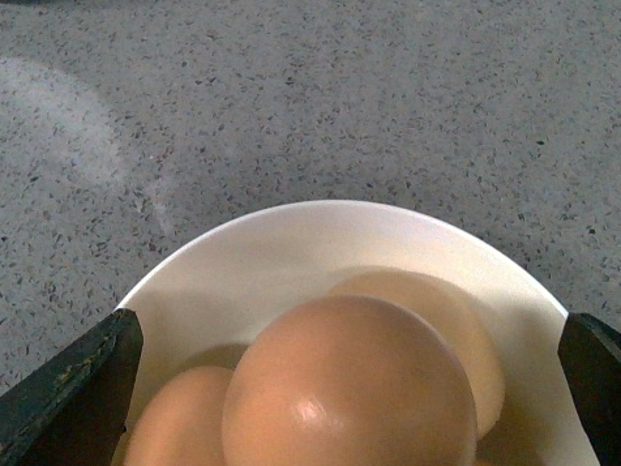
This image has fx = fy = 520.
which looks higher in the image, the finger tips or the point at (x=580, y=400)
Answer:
In the image, the finger tips appear higher than the point at (x=580, y=400).
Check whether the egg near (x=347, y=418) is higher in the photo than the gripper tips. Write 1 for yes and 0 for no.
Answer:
0.
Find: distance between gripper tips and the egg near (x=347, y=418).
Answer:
About 2.4 centimeters from the egg near (x=347, y=418).
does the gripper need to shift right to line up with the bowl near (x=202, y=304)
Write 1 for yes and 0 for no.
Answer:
0
